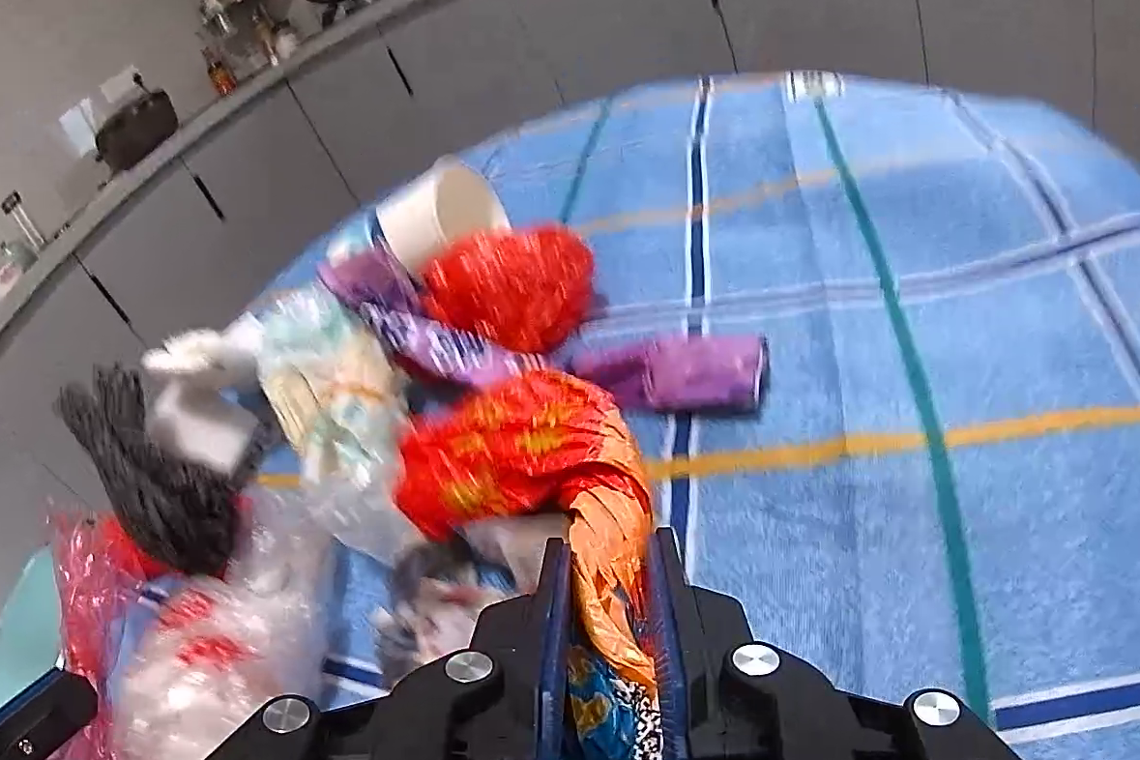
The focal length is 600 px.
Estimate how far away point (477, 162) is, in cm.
42.0
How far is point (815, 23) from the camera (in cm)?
99.4
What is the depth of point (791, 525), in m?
0.151
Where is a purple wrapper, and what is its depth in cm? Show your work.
Position in the image: (669, 372)
Edges: (668, 336), (668, 411)
Apparent size = 411 - 336 = 75 px
Physical size ≈ 2.4 cm
Depth = focal length · physical size / apparent size = 600 · 2.4 / 75 = 19.2 cm
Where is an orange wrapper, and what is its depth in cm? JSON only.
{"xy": [536, 442], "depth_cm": 13.5}
